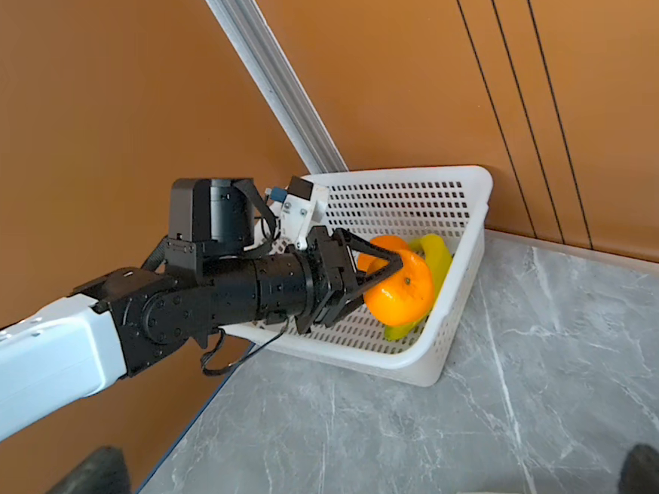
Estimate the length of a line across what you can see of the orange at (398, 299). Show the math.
Physical size: about 8.1 cm
Edge pixels: (383, 322), (425, 261)
Apparent size = sqrt((425 - 383)^2 + (322 - 261)^2) = 74 px
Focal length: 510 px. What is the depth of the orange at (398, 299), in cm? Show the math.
Distance = focal length * physical size / apparent size = 510 * 8.1 / 74 = 55.8 cm
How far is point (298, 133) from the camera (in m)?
0.808
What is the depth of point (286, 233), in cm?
52.5
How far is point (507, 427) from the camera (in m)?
0.488
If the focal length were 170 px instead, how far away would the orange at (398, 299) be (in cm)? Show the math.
Distance = focal length * physical size / apparent size = 170 * 8.1 / 74 = 18.6 cm
